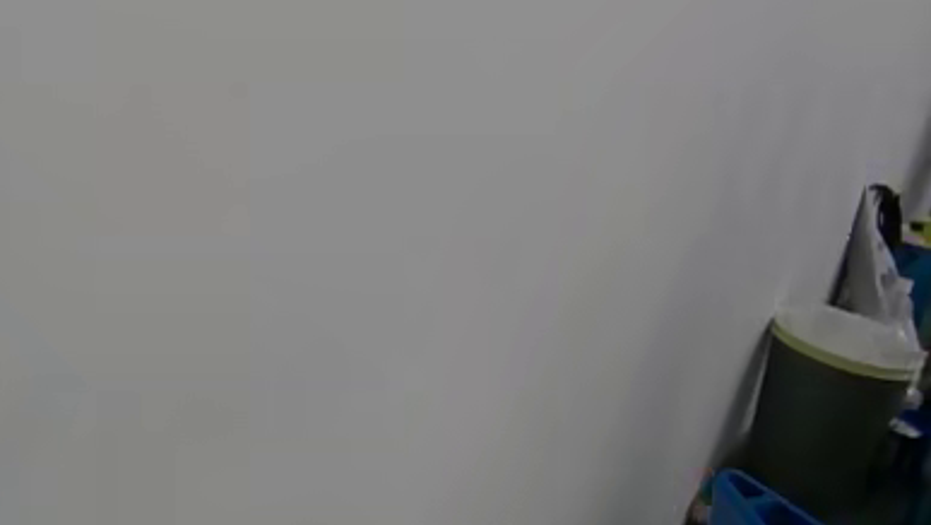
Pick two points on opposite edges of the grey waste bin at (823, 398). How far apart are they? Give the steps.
Physical span ≈ 17.2 cm
Edge pixels: (766, 380), (881, 433)
Span in pixels = √((881 - 766)² + (433 - 380)²) = 127 px
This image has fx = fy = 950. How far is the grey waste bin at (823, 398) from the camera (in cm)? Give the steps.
Distance = focal length × physical span / span in pixels = 950 × 17.2 / 127 = 128.7 cm
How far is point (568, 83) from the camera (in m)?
0.518
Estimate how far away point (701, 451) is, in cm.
119.3
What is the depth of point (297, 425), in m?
0.395
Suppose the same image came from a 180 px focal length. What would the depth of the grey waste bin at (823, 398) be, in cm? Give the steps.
Distance = focal length × physical span / span in pixels = 180 × 17.2 / 127 = 24.4 cm
